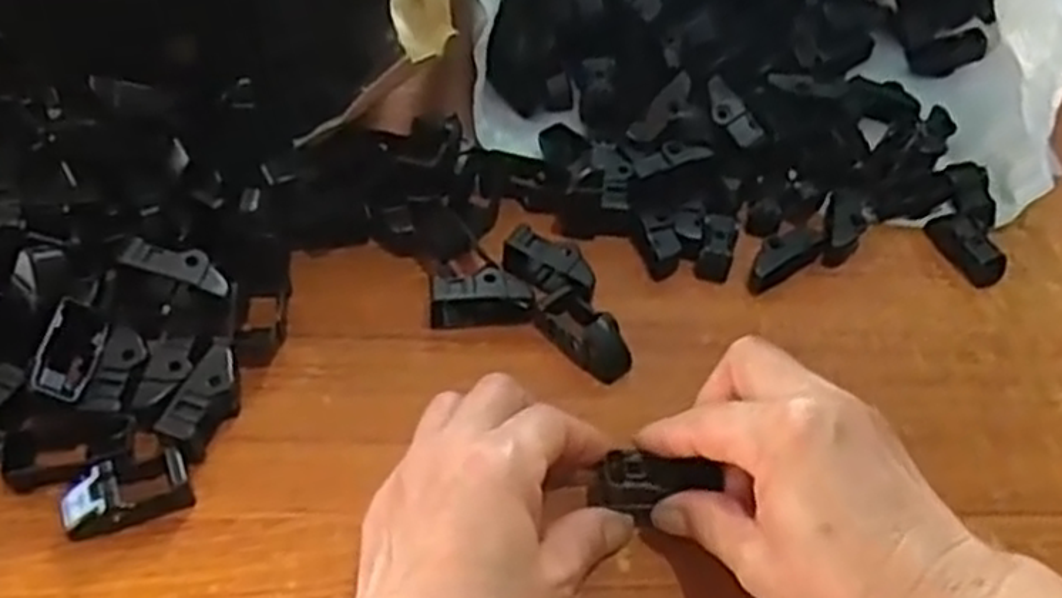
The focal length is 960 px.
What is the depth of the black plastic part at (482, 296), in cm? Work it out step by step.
Endpoints: (429, 300), (534, 293)
Real span ≈ 5.0 cm
Span in the image = √((534 − 429)² + (300 − 293)²) = 105 px
Depth = focal length × real span ÷ span in the image = 960 × 5.0 ÷ 105 = 45.7 cm
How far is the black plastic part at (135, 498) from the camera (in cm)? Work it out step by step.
Endpoints: (59, 510), (188, 473)
Real span ≈ 5.4 cm
Span in the image = √((188 − 59)² + (510 − 473)²) = 134 px
Depth = focal length × real span ÷ span in the image = 960 × 5.4 ÷ 134 = 38.7 cm
